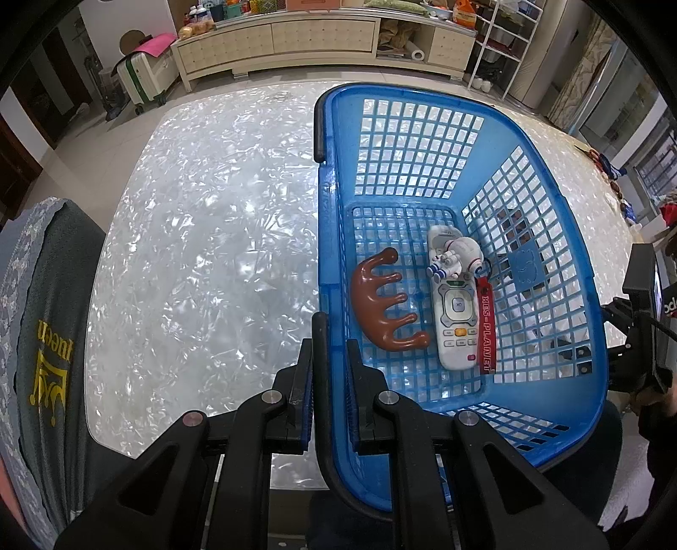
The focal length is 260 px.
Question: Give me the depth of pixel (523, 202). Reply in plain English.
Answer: That's 7.0 inches.

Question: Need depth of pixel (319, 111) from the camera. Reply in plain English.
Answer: Roughly 6.0 inches.

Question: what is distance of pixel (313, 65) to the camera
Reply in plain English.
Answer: 47.5 inches from the camera.

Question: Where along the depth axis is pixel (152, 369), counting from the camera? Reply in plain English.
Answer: The camera is 8.7 inches from pixel (152, 369).

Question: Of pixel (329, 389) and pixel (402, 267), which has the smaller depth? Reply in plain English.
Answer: Pixel (329, 389), by the look of it.

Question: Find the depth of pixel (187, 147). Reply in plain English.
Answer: I'd estimate 13.0 inches.

